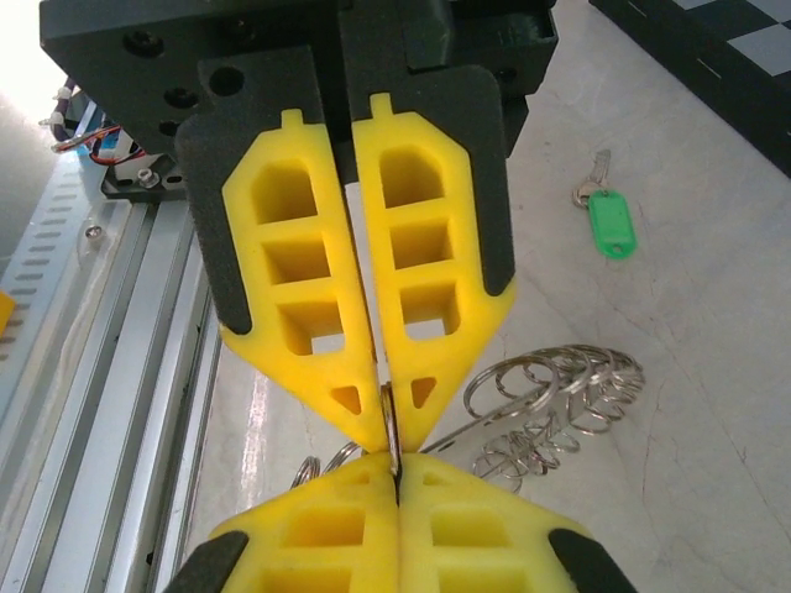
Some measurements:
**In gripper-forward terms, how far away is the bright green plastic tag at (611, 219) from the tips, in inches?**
8.2 in.

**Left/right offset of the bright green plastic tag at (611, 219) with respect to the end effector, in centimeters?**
12.8 cm right.

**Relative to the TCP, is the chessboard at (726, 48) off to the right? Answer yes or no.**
Yes.

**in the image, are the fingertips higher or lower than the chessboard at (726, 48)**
Lower.

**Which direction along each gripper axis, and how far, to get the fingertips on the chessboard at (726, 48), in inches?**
8.3 in right, 3.1 in up and 10.9 in forward.

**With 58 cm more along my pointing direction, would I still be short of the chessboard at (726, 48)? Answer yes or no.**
No.

